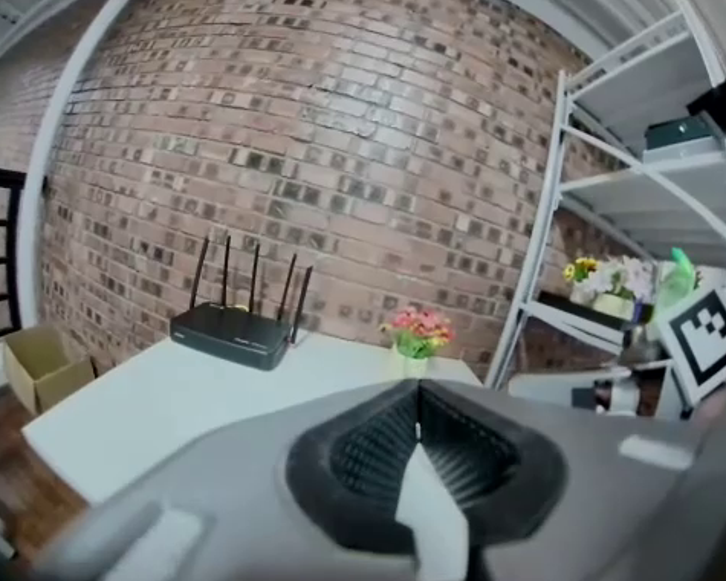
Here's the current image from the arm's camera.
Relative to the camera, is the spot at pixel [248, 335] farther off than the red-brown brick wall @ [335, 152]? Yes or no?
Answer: no
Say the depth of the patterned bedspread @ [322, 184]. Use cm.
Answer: patterned bedspread not visible
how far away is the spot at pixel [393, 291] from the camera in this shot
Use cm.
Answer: 67.1 cm
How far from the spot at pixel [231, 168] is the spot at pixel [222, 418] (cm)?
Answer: 63.8 cm
